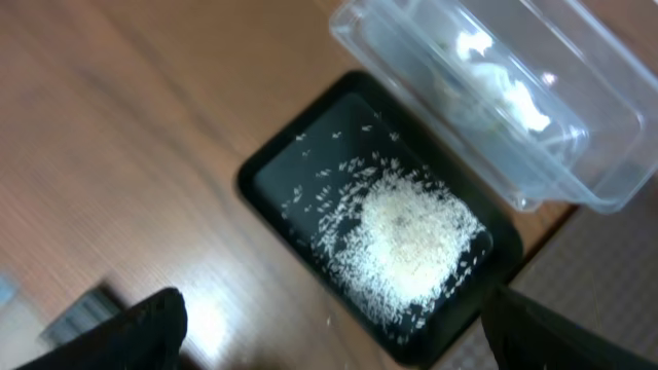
With respect to the gripper tips, the lateral displacement of the black tray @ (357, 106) is three centimetres to the right.
Along the tool axis, the black tray sits beyond the tool tip by thirty-two centimetres.
